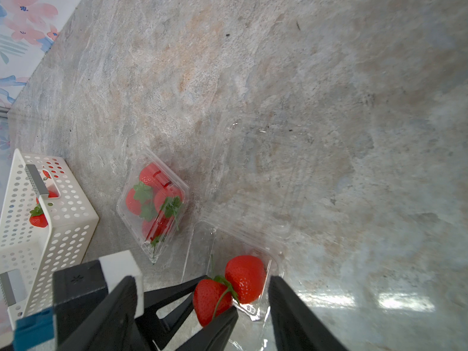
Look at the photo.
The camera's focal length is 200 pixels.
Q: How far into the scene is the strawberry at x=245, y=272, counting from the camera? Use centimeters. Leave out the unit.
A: 19.1
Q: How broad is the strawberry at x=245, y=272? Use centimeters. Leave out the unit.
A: 3.6
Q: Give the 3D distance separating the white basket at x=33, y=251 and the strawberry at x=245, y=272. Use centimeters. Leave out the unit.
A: 59.6
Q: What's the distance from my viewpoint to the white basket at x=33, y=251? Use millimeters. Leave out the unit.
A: 520
